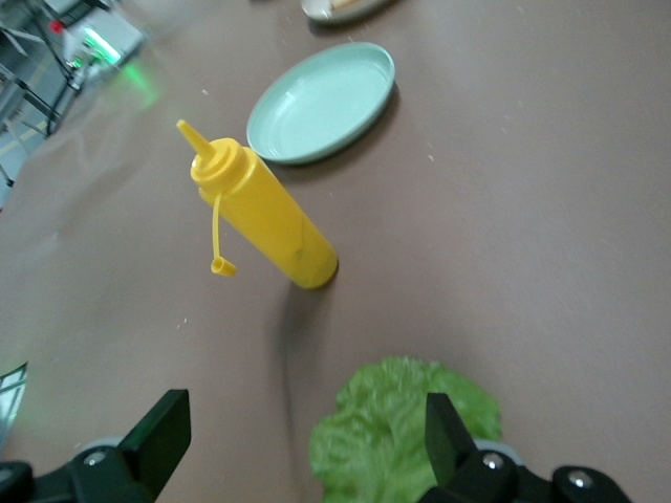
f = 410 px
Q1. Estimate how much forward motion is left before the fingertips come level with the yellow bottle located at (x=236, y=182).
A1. approximately 11.5 cm

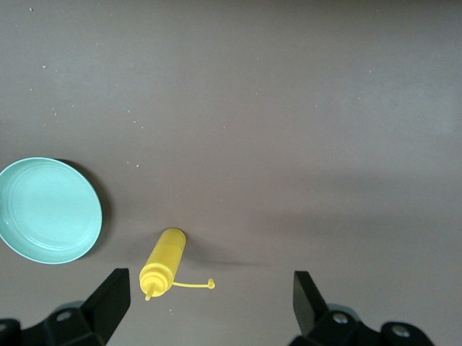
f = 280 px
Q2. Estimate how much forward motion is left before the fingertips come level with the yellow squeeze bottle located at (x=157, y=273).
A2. approximately 21.0 cm

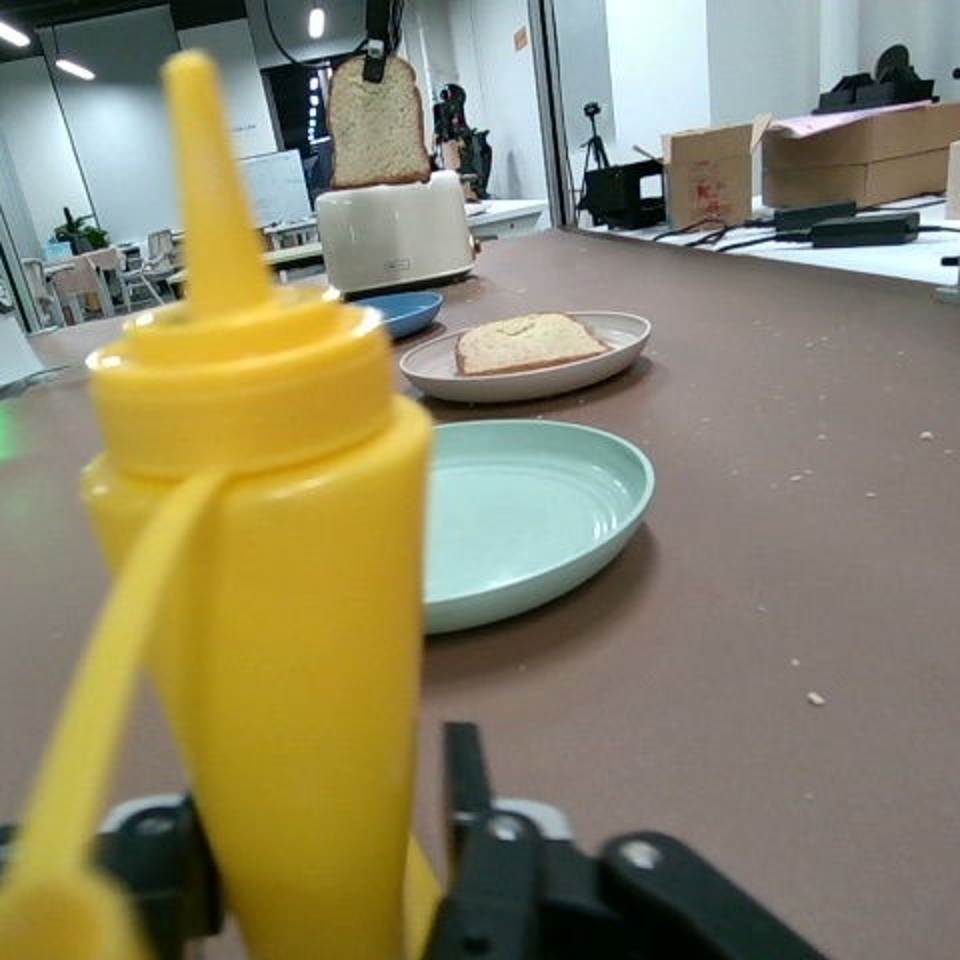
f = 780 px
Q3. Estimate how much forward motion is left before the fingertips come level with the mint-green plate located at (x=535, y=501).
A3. approximately 22.0 cm

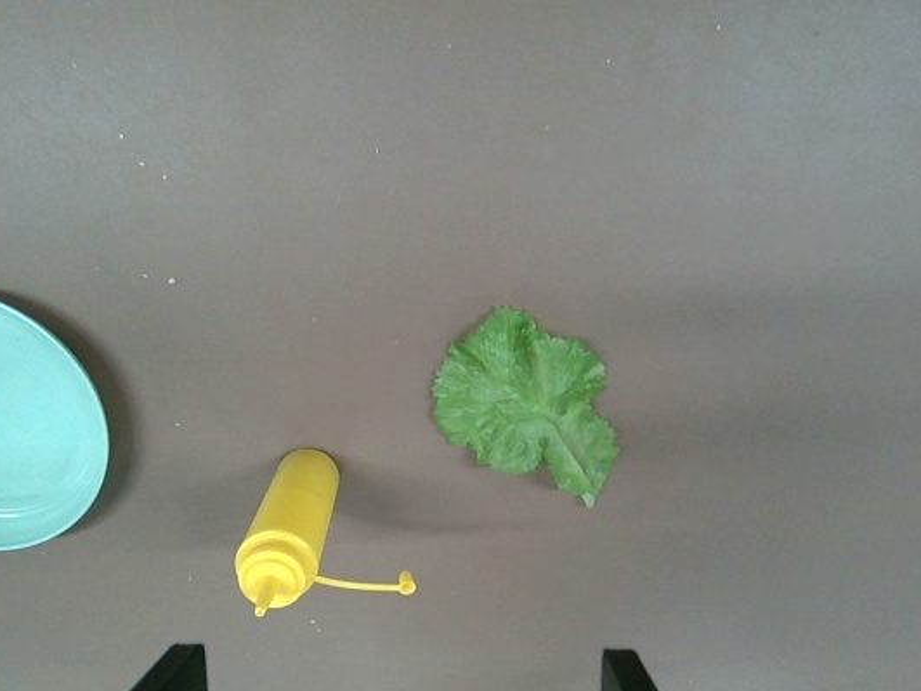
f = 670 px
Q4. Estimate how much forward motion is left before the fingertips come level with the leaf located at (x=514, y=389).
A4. approximately 33.2 cm

